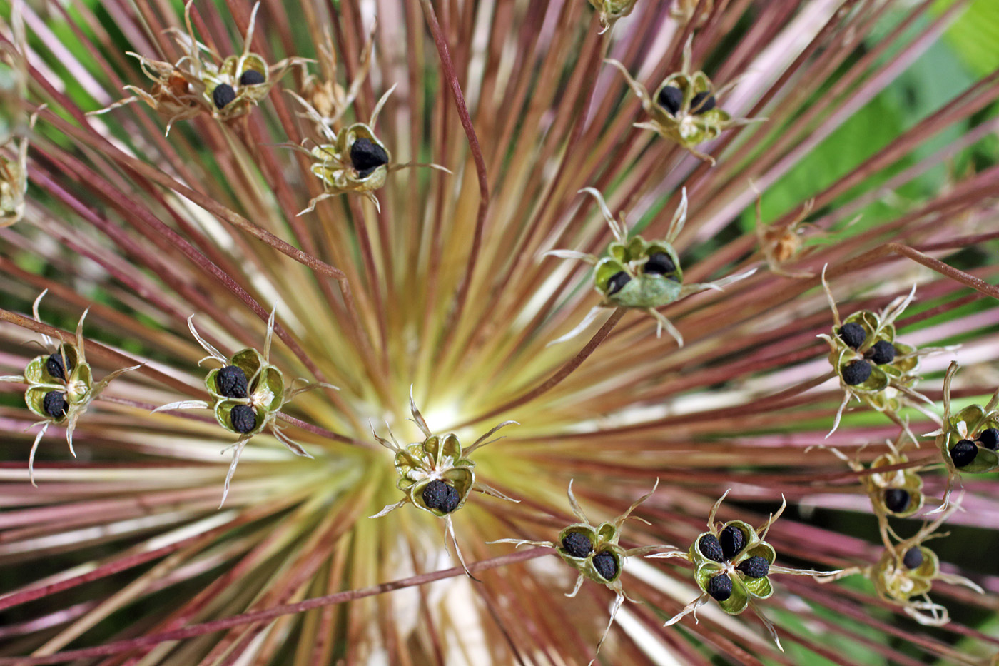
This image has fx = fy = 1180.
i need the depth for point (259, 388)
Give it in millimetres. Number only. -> 116
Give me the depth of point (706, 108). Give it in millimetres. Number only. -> 127
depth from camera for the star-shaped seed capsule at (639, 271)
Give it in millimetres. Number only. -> 110
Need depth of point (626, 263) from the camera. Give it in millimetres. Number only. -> 110
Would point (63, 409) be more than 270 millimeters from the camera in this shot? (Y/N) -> N
